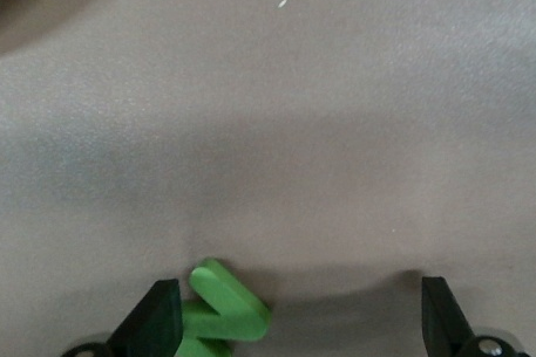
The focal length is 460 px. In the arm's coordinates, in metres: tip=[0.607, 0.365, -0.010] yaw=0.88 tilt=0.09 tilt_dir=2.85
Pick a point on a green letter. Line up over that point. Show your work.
Green letter: at (219, 320)
Going straight down, the gripper lands at: (301, 289)
Error right in the picture: about -0.027 m
Error up in the picture: about -0.005 m
Picture right, in the arm's axes = (cos(yaw), sin(yaw)) = (cos(0.88), sin(0.88)) = (0.637, 0.771)
Picture up, in the arm's axes = (-sin(yaw), cos(yaw)) = (-0.771, 0.637)
Move = error right * picture right + error up * picture up = -0.027 * (0.637, 0.771) + (-0.005) * (-0.771, 0.637) = (-0.013, -0.024) m
Target = tip + move = (0.607, 0.365) + (-0.013, -0.024) = (0.594, 0.341) m
Length of the move = sqrt((-0.013)^2 + (-0.024)^2) = 0.027 m
Lined up already (within 0.02 m)? 0.027 >= 0.02, so no
